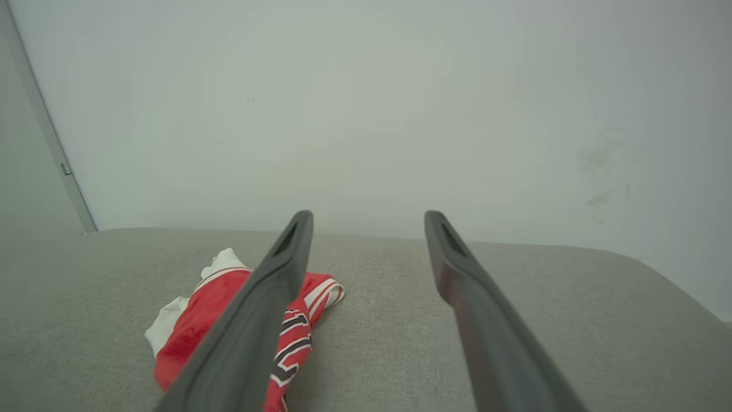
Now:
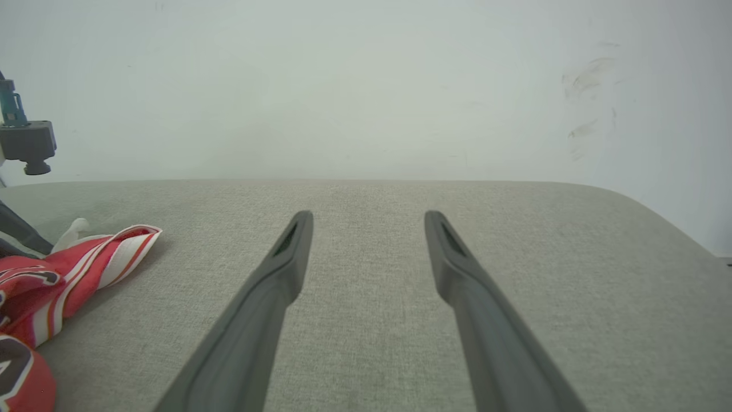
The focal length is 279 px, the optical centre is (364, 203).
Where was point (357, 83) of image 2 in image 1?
[400, 158]
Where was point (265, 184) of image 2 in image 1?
[327, 239]
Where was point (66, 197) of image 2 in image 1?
[170, 241]
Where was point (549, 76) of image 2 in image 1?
[565, 155]
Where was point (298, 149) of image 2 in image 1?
[348, 208]
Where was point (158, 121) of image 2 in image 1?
[236, 181]
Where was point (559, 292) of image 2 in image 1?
[569, 339]
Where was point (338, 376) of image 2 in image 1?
[402, 386]
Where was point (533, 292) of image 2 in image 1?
[548, 337]
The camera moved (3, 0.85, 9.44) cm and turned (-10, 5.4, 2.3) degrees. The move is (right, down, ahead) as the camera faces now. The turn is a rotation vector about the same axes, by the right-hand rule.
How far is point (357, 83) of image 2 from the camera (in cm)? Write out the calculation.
In image 1: (400, 158)
Lens distortion: small
Corrected for the turn = (400, 158) rotated by (10, -5.4, -2.3) degrees = (372, 106)
Shift in y = 106 - 83 = 23 px
Pixels from centre = 106 - 203 = -97 px
Depth = (focal length * move down - pixels from centre * move ahead) / shift = (279 * 0.85 - (-97) * 9.44) / 23 = (237.15 - (-915.68)) / 23 = 1152.83 / 23 = 50.1 cm
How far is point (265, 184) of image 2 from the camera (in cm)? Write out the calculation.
In image 1: (327, 239)
Lens distortion: small
Corrected for the turn = (327, 239) rotated by (10, -5.4, -2.3) degrees = (301, 192)
Shift in x = 301 - 265 = 36 px
Pixels from centre = 301 - 364 = -63 px
Depth = (focal length * move right - pixels from centre * move ahead) / shift = (279 * 3 - (-63) * 9.44) / 36 = (837 - (-594.72)) / 36 = 1431.72 / 36 = 39.8 cm
